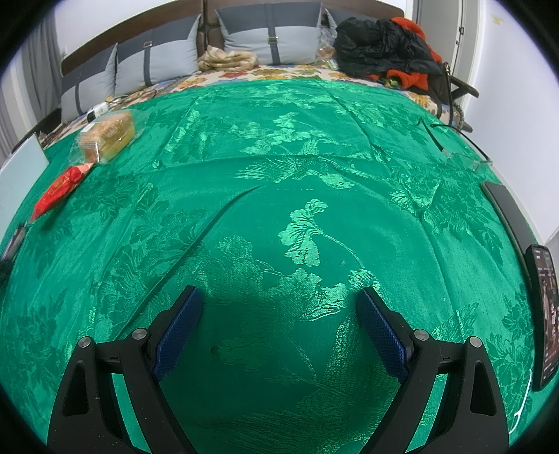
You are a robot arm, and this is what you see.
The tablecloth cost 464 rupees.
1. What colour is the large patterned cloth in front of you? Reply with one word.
Green
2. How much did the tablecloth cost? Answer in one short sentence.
The tablecloth cost 464 rupees.
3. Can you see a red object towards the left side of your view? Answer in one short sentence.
Yes, there is a red object on the left side.
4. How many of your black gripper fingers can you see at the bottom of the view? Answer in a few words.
Two gripper fingers.
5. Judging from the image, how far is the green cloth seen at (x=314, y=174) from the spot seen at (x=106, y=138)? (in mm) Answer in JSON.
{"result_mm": 260}
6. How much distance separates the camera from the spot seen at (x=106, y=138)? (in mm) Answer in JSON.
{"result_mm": 191}
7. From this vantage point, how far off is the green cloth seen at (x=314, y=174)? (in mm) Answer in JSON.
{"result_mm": 178}
